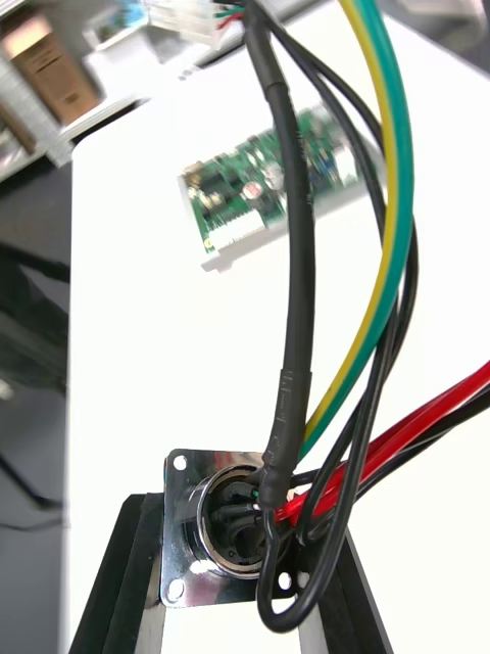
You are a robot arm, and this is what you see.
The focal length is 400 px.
| depth order the spot at [128, 46] vs the spot at [253, 144] - farther | the spot at [128, 46] |
| d(the round metal socket at [218, 526], the spot at [98, 515]) | 41.9 centimetres |
| the round metal socket at [218, 526] depth estimate | 9.3 centimetres |
| the spot at [288, 558] depth value | 9.0 centimetres |
| distance between the spot at [244, 379] and the spot at [288, 558] | 38.8 centimetres |
| depth difference (the spot at [150, 286] farther than the spot at [98, 515]) | 17.7 centimetres |
